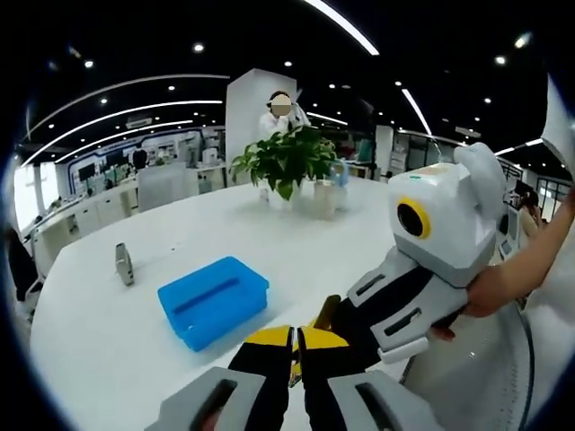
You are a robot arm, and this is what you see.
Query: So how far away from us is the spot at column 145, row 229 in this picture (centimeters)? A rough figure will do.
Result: ~58 cm
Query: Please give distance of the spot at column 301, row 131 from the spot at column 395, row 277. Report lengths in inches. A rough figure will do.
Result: ~27 in
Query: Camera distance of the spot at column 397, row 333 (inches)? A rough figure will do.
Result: ~4 in
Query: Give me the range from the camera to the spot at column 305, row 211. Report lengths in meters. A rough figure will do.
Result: ~0.76 m
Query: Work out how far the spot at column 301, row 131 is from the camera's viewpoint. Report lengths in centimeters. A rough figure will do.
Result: ~65 cm
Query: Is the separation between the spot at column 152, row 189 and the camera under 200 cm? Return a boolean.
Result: true
